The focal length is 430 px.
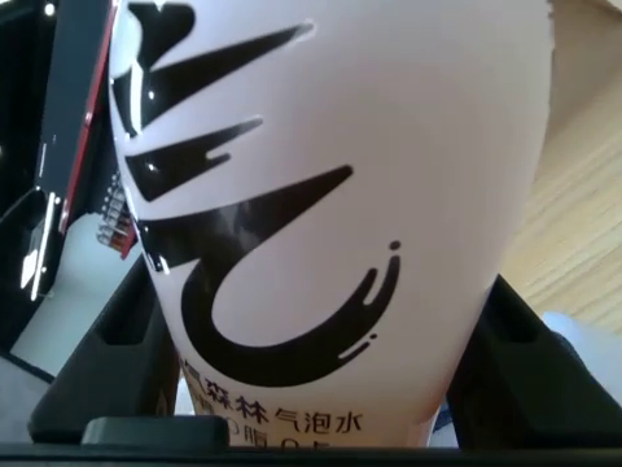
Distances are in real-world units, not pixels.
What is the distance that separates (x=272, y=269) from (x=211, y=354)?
22mm

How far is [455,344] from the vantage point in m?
0.08

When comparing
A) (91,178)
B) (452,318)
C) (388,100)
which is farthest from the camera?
(91,178)

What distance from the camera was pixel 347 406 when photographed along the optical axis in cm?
7.5

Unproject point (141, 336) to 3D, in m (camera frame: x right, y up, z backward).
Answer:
(-0.034, -0.021, -0.082)

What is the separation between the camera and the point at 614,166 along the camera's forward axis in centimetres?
23.7

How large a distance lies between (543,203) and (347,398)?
0.24 m

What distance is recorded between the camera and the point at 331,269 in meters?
0.06

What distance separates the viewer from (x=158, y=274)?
0.07 m

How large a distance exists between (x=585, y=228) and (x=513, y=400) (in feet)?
0.66

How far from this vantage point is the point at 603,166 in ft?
0.80

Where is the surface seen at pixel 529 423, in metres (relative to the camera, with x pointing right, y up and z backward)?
(0.034, -0.029, -0.069)

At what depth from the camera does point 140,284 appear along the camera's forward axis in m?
0.09

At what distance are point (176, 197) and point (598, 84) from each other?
0.30m

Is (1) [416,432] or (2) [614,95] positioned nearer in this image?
(1) [416,432]

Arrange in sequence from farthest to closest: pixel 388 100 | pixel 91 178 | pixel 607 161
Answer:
pixel 91 178 → pixel 607 161 → pixel 388 100

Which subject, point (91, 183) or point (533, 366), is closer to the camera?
point (533, 366)

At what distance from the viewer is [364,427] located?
0.08 metres

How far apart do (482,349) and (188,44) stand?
0.07m

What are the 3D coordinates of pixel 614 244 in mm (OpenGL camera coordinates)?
(147, -5, -220)

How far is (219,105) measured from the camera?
0.05 m

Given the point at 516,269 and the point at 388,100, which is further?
the point at 516,269
